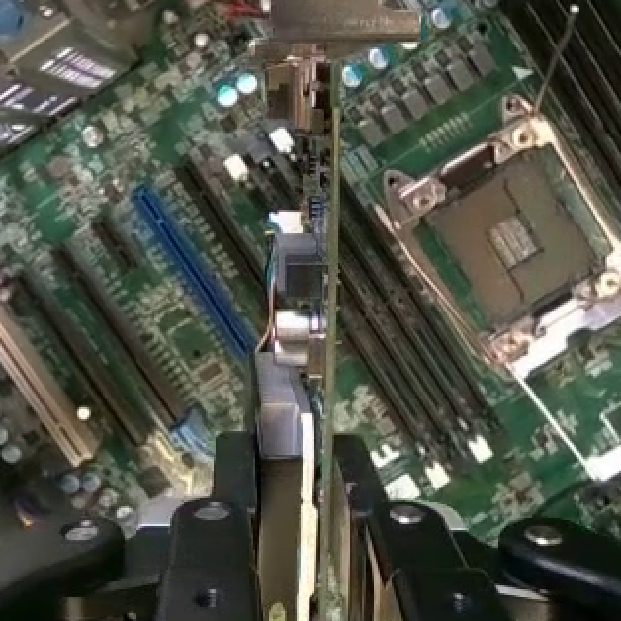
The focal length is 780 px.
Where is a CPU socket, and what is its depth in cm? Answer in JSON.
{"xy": [515, 244], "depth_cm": 31.5}
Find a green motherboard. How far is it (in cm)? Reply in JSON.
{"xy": [180, 129], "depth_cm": 31.7}
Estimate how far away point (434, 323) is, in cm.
31.6
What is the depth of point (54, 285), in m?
0.33
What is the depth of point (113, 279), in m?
0.33
